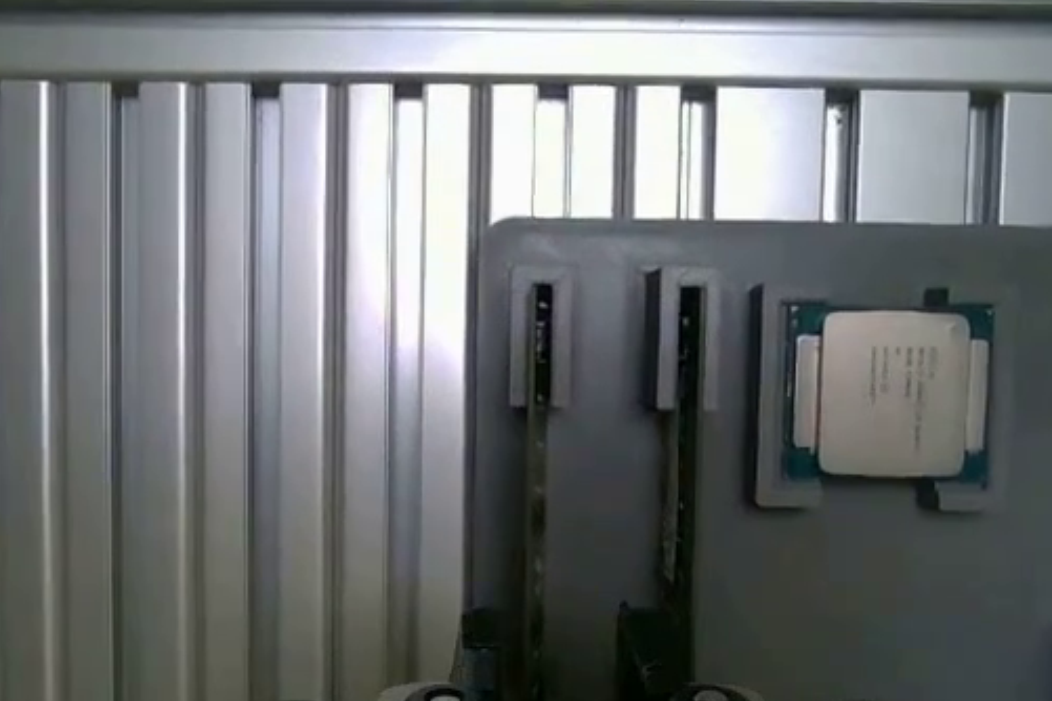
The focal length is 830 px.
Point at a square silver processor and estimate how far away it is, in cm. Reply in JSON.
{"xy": [893, 380], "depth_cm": 20.7}
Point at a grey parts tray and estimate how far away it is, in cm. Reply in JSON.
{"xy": [897, 601], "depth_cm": 22.3}
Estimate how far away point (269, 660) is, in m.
0.233
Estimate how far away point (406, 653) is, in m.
0.232
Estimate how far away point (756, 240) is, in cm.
22.0
